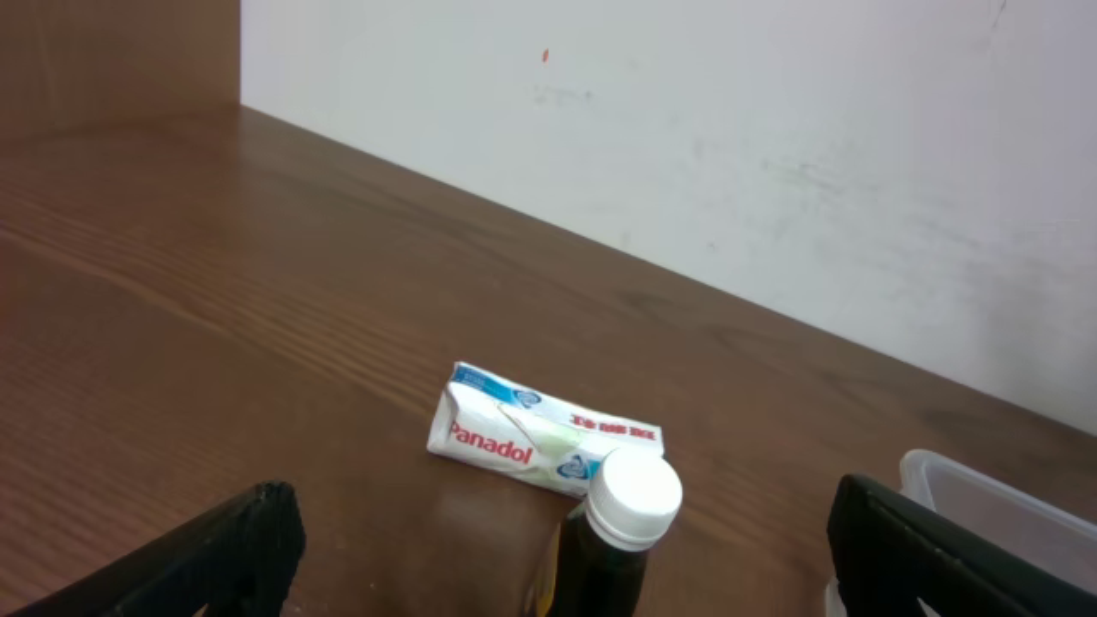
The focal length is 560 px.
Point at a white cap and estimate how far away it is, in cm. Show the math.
Position in the image: (635, 497)
Endpoints: (610, 544), (655, 454)
Apparent span = √((655 - 610)² + (544 - 454)²) = 101 px
Actual span ≈ 3.4 cm
Depth = focal length · actual span / apparent span = 560 · 3.4 / 101 = 18.9 cm
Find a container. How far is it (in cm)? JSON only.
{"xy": [1007, 516], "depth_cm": 26.0}
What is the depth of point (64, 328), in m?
0.32
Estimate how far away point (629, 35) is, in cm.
53.4
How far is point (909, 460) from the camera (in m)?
0.27
